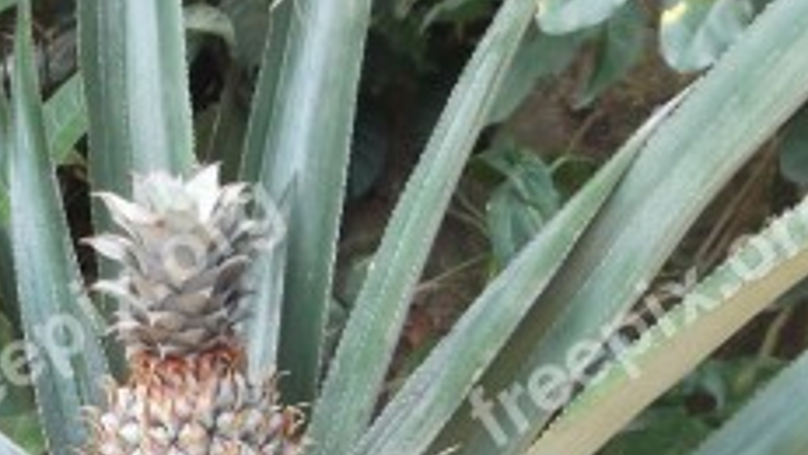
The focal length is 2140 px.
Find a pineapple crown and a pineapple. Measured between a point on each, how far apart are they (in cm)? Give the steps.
Pineapple crown: pixel (180, 260), depth ≈ 93.7 cm
Pineapple: pixel (190, 439), depth ≈ 94.4 cm
Difference across the image ≈ 7.8 cm
Depth difference = 94.4 − 93.7 = 0.7 cm
Total distance = √(difference across the image² + depth difference²) = √(7.8² + 0.7²) = 7.8 cm
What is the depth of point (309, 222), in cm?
102.6
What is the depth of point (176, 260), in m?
0.94
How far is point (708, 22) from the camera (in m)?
1.05
